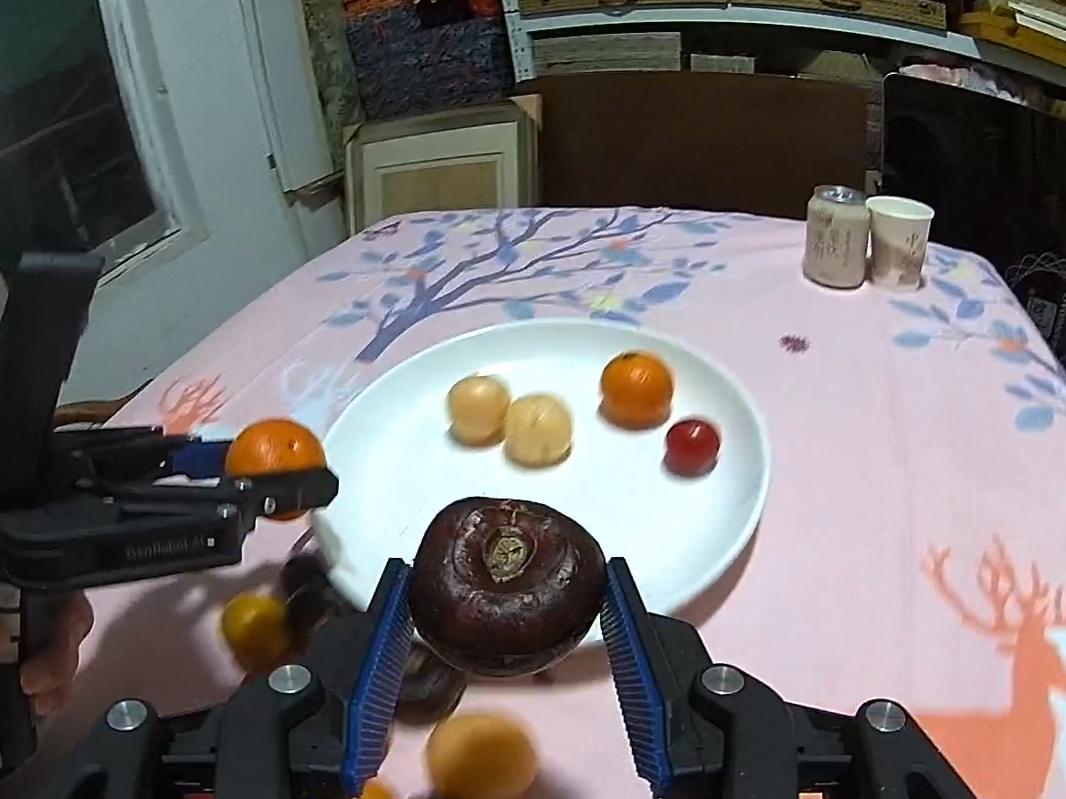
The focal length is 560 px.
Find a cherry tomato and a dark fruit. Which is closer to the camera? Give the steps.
Cherry tomato: pixel (690, 437), depth ≈ 29.4 cm
Dark fruit: pixel (507, 577), depth ≈ 11.0 cm
Compare the depths: 11.0 < 29.4
Closer: dark fruit
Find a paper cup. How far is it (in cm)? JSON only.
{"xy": [898, 219], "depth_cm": 40.2}
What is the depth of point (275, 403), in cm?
43.9
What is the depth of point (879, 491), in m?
0.275
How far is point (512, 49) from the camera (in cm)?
126.3
